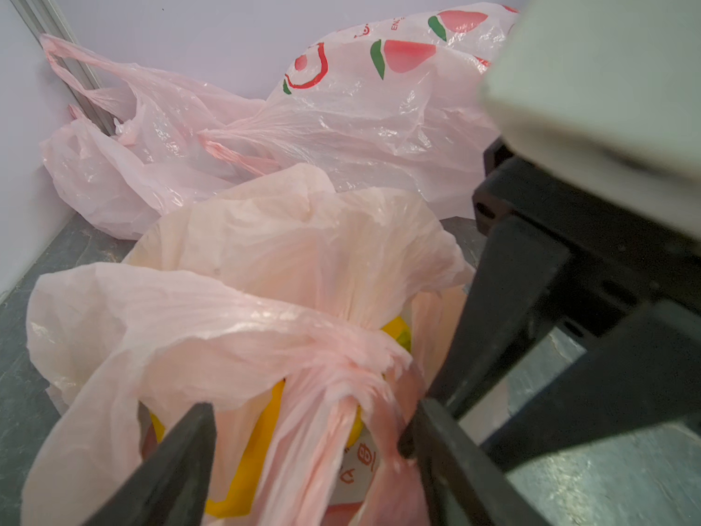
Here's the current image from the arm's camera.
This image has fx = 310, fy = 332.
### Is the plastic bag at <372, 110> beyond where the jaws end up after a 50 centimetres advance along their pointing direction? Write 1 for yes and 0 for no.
0

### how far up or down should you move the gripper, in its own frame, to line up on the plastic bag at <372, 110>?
5.6 centimetres up

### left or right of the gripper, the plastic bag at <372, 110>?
right

